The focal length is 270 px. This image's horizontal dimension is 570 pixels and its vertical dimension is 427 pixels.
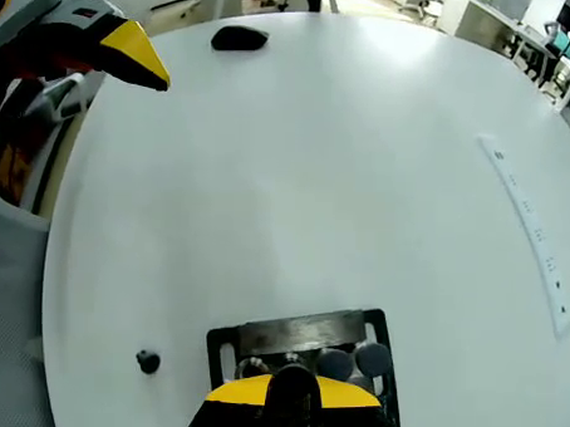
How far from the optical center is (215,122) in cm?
29.4

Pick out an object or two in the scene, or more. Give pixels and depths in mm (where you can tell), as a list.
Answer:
- vise (300, 335): 145 mm
- dark rubber stopper (293, 386)
- loose stopper (146, 362): 159 mm

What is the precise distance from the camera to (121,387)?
0.156 meters

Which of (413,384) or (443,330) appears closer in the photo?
(413,384)

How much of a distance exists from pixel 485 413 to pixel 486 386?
0.029m

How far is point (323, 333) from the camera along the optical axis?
14.5 centimetres

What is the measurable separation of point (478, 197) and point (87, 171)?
1.554 ft

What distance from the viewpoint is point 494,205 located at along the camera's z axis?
0.250 m

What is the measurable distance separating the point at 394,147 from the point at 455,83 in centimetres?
27.5

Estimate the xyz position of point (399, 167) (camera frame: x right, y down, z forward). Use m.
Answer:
(0.122, -0.052, 0.266)

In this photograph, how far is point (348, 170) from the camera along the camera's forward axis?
260 mm

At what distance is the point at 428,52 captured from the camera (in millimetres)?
438

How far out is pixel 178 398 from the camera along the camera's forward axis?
0.157 m

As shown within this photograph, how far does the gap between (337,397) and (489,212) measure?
0.932 feet

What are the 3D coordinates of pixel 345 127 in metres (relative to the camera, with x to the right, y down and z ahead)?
(0.069, -0.100, 0.292)

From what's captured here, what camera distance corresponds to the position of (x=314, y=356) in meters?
0.137

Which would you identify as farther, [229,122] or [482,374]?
[229,122]
